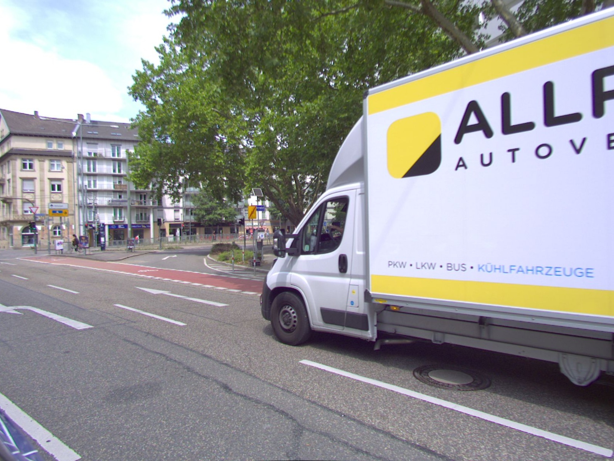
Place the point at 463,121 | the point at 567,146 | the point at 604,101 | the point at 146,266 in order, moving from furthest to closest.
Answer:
the point at 146,266
the point at 463,121
the point at 567,146
the point at 604,101

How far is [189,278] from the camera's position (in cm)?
1402

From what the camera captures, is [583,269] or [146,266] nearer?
[583,269]

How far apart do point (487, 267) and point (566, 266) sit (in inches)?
22.4

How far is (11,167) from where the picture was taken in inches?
2469

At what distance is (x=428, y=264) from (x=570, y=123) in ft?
5.41

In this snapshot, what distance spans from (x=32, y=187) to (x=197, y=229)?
2831cm

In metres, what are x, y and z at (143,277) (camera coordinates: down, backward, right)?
(1.75, -14.51, -6.23)

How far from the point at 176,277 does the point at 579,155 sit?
13665 mm

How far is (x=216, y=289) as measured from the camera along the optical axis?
1096cm

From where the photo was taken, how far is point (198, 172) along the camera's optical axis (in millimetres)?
33285

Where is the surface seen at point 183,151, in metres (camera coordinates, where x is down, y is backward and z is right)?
(-5.57, -27.76, -9.01)

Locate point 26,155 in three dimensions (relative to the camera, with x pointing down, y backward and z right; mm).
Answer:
(-12035, -62556, -46304)

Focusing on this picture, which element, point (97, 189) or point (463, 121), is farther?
point (97, 189)

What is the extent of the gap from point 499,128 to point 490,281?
1.26 m

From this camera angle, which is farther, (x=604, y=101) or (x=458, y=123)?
(x=458, y=123)

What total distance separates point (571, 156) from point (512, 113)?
571mm

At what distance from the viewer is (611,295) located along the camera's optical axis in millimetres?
2740

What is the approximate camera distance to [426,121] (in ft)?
12.2

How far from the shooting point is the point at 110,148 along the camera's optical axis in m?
68.3

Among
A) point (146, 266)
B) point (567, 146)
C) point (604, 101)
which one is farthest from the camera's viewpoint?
point (146, 266)

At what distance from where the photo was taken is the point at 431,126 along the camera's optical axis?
3815 mm

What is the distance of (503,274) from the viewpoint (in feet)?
10.6
